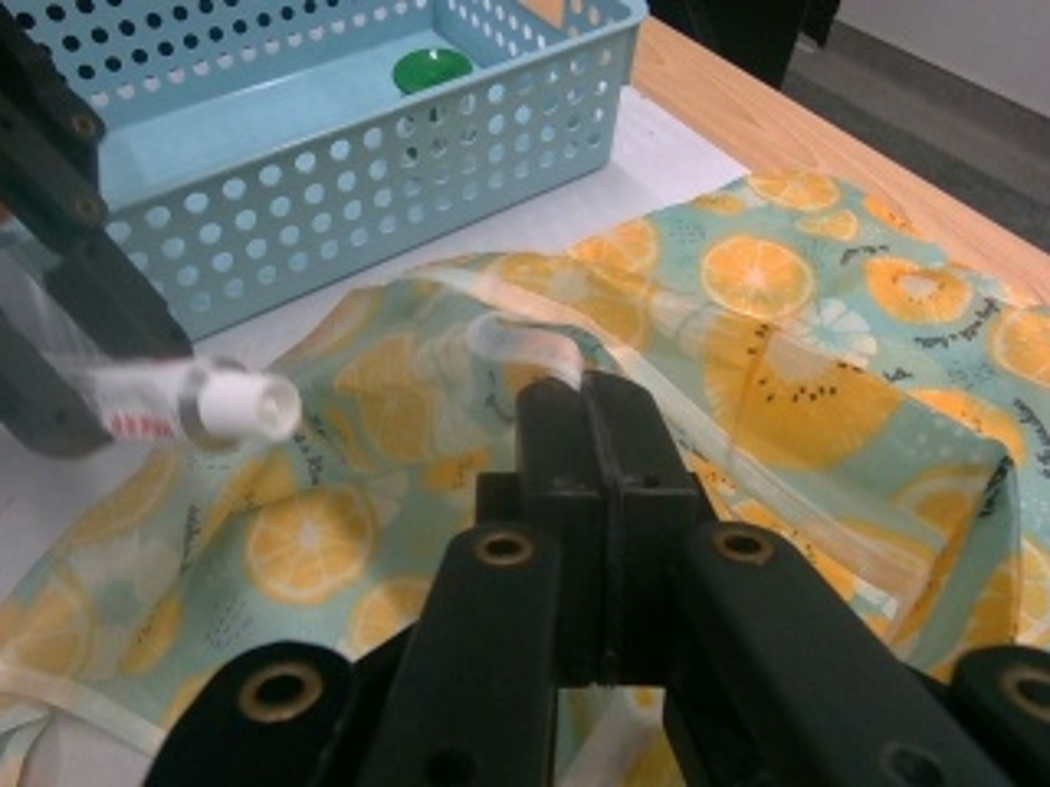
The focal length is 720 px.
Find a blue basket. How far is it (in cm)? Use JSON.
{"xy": [287, 172], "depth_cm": 27.9}
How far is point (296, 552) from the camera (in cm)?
25.0
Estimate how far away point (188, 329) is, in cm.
30.9
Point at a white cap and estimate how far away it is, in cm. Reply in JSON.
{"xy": [247, 401], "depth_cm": 14.5}
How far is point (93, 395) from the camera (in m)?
0.155
